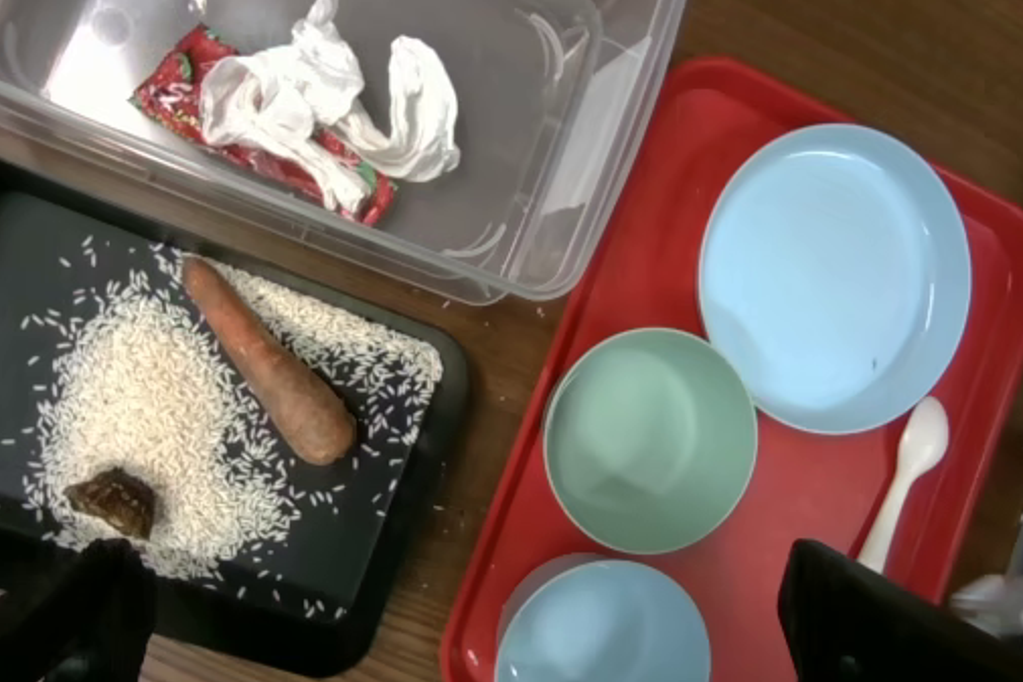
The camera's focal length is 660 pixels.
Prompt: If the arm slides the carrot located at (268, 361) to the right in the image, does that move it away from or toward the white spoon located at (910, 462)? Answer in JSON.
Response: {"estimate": "toward"}

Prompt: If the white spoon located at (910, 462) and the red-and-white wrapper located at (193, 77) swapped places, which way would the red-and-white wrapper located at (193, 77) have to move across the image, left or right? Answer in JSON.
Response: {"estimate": "right"}

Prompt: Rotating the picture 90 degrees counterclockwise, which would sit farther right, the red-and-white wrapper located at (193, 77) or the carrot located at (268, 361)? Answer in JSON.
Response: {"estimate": "the carrot"}

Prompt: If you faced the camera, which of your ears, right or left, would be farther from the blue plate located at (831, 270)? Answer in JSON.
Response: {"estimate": "right"}

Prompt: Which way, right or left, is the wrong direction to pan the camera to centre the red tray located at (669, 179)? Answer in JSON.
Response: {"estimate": "left"}

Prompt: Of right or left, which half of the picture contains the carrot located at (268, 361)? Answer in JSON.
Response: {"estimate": "left"}

